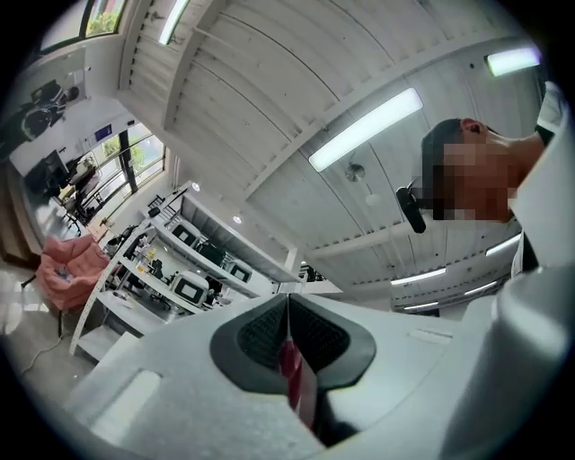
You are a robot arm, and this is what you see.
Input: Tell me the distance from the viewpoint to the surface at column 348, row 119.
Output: ~120.9 cm
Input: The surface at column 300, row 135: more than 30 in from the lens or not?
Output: Yep
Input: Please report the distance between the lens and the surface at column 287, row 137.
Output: ~160.6 cm
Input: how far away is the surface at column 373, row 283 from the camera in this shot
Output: ~367.9 cm
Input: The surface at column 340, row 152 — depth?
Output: ~120.6 cm
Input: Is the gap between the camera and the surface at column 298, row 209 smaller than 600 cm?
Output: Yep
